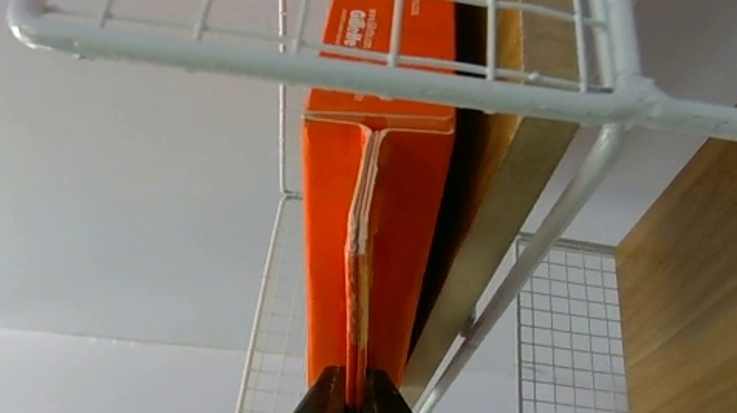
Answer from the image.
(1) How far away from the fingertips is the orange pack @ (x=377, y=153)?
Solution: I'd put it at 64 mm.
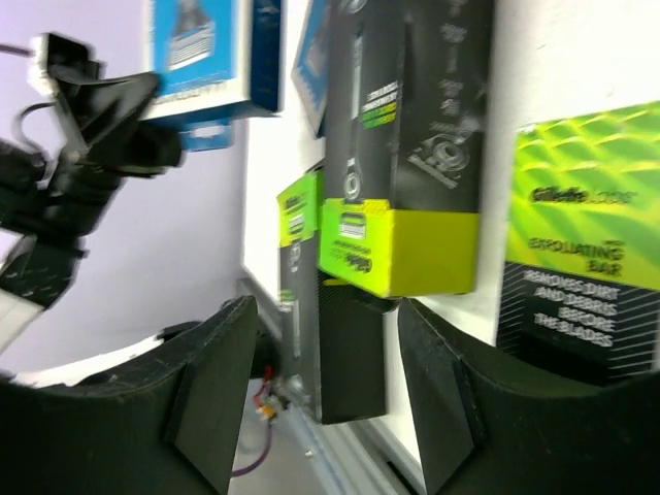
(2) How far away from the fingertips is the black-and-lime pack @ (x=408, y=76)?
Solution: I'd put it at 113 mm.
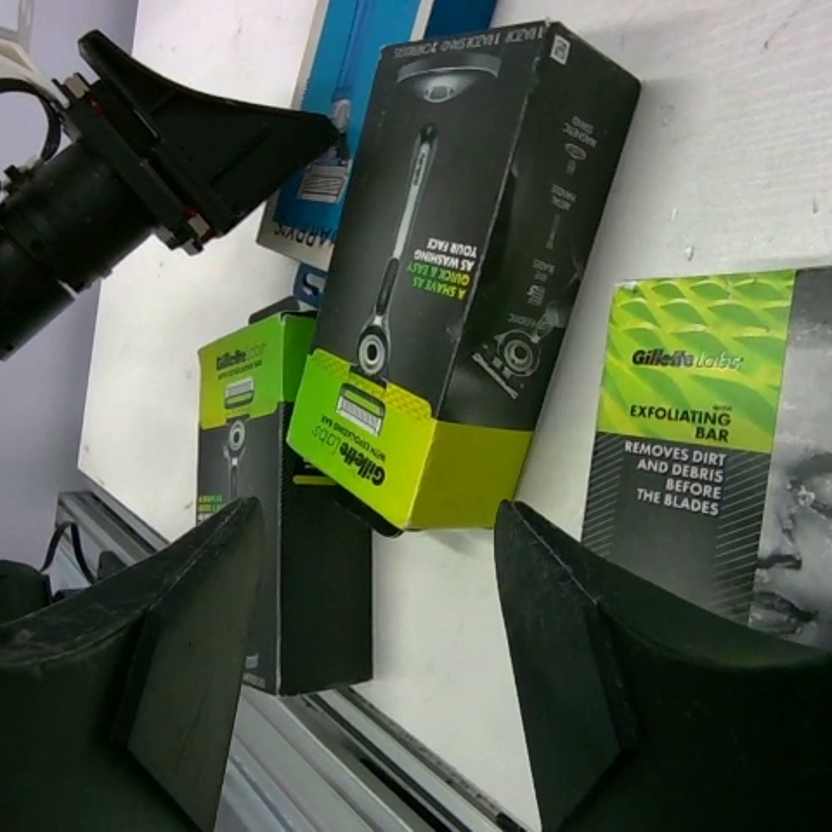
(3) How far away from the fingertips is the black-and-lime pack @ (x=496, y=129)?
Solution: I'd put it at 148 mm.
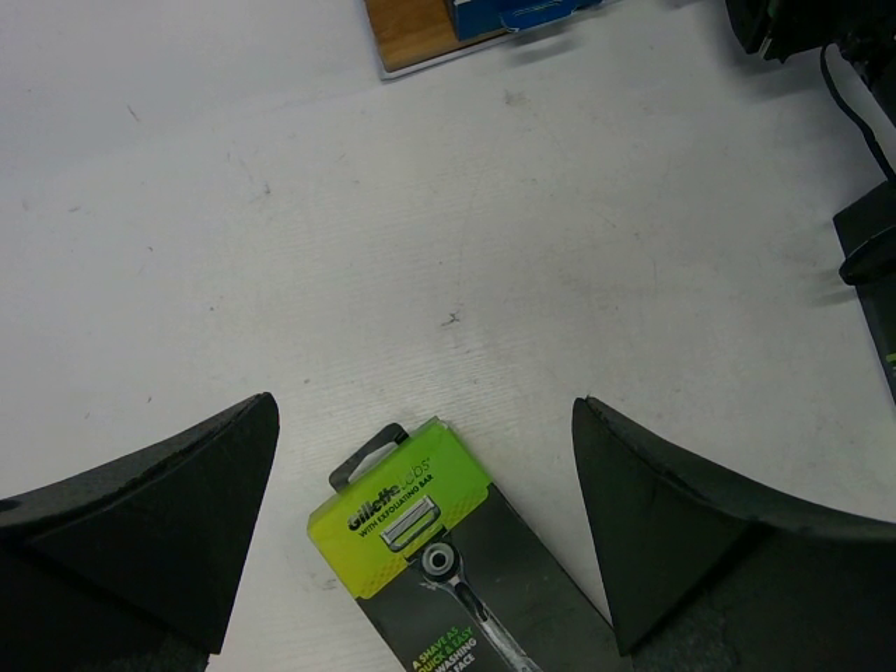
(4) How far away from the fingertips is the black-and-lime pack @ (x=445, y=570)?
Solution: I'd put it at 176 mm.
